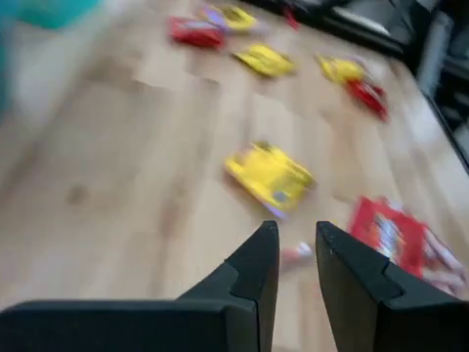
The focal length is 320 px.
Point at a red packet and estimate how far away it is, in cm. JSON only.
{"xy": [382, 228], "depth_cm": 30.1}
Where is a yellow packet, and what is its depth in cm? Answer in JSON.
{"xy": [272, 176], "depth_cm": 27.8}
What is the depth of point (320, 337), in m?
0.22
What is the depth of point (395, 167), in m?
0.39
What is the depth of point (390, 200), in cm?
34.3
